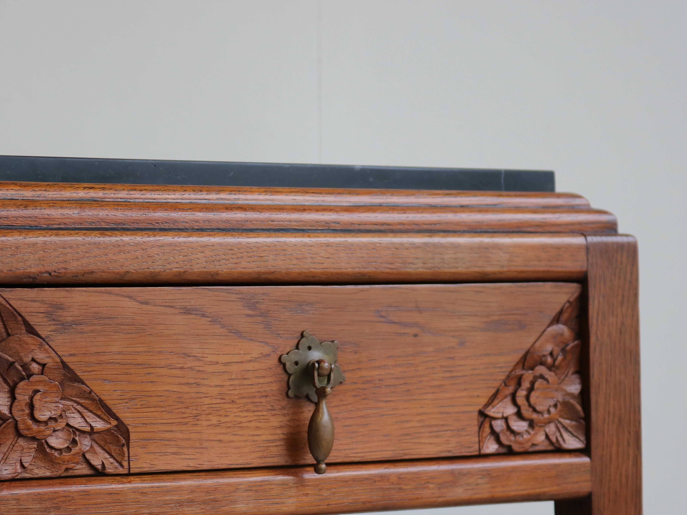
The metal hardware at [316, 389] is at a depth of 29.6 inches.
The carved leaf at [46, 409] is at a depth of 28.3 inches.
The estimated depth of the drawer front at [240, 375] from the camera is 29.5 inches.
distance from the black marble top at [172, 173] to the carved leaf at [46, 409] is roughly 6.0 inches
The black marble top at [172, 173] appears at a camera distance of 30.8 inches.
